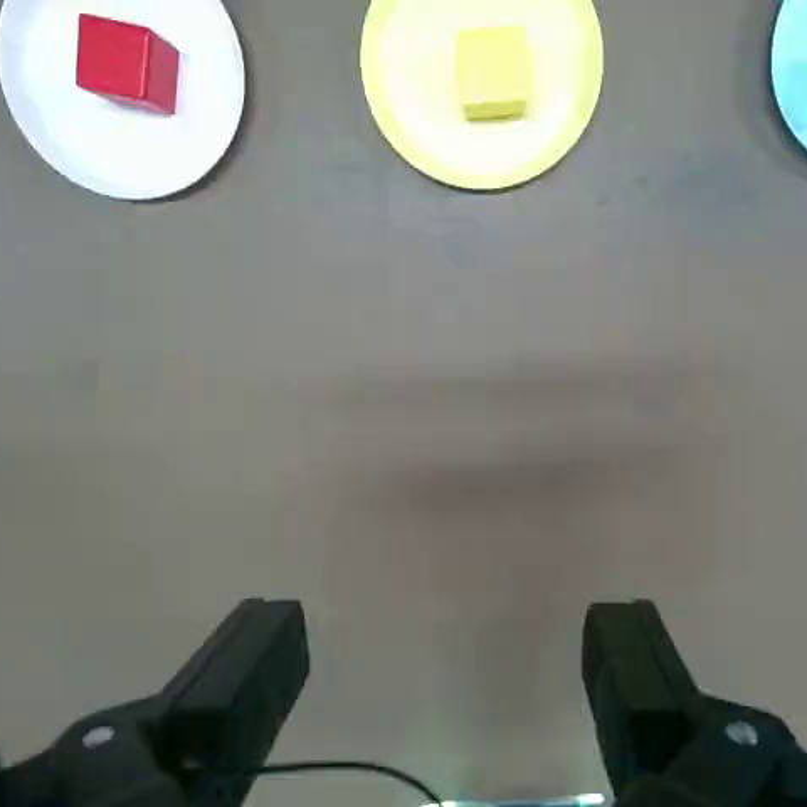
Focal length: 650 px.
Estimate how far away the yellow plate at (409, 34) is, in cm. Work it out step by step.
Physical span ≈ 17.8 cm
Opposite edges: (367, 94), (597, 94)
Span in pixels = 597 - 367 = 230 px
Depth = focal length · physical span / span in pixels = 650 · 17.8 / 230 = 50.3 cm
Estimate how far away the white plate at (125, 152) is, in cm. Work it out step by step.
Physical span ≈ 18.3 cm
Opposite edges: (5, 100), (244, 100)
Span in pixels = 244 - 5 = 239 px
Depth = focal length · physical span / span in pixels = 650 · 18.3 / 239 = 49.8 cm
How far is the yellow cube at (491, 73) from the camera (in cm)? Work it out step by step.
Physical span ≈ 5.1 cm
Opposite edges: (457, 76), (529, 70)
Span in pixels = √((529 - 457)² + (76 - 70)²) = 72 px
Depth = focal length · physical span / span in pixels = 650 · 5.1 / 72 = 46.0 cm
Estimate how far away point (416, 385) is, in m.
0.565
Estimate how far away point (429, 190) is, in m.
0.528
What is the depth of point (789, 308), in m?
0.555
